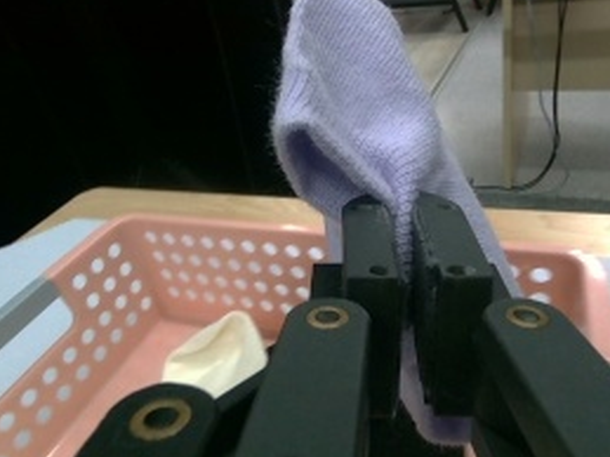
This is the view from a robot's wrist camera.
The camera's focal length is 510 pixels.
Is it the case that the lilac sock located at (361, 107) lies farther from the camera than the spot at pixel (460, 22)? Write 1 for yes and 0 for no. 0
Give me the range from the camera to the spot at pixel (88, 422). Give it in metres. Its depth is about 0.317 metres.
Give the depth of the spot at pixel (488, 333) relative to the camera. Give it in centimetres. Maybe 6.9 centimetres.
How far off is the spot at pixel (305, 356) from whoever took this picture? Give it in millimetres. I'd say 64 millimetres.
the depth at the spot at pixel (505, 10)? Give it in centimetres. Maybe 125.1 centimetres.
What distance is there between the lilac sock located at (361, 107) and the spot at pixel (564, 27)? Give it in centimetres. It comes to 135.5 centimetres.
